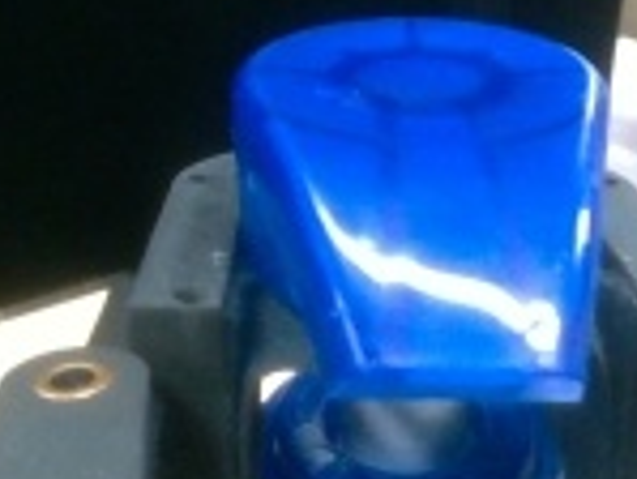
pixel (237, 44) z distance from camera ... 146 cm
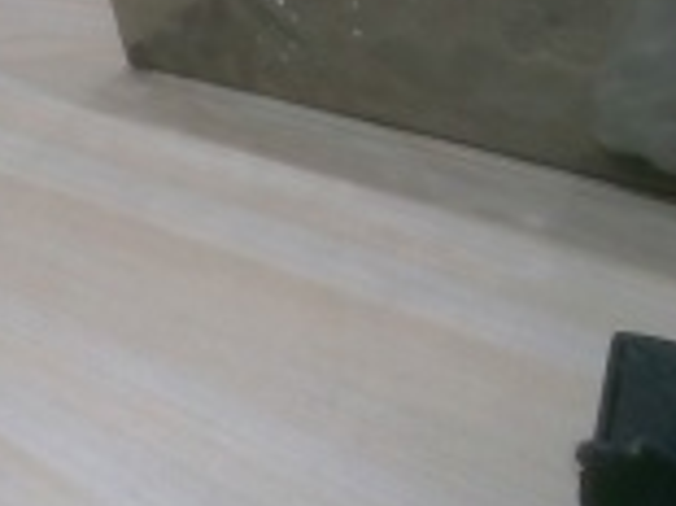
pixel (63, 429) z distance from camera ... 22 cm
